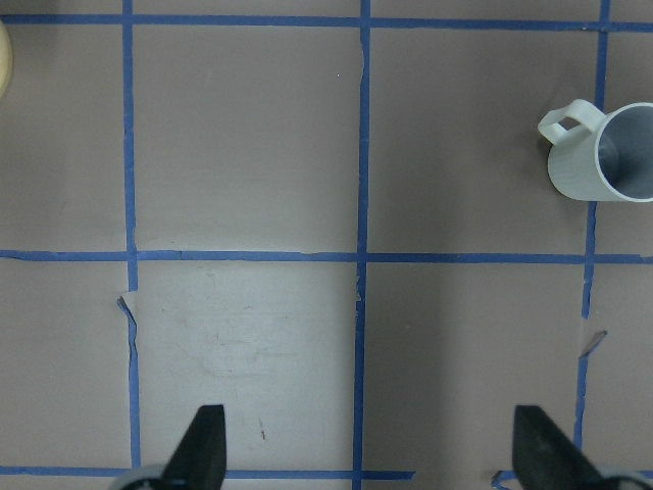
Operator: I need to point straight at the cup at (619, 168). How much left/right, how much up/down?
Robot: right by 28.0cm, then up by 10.0cm
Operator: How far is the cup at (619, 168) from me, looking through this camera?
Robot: approx. 47.9cm
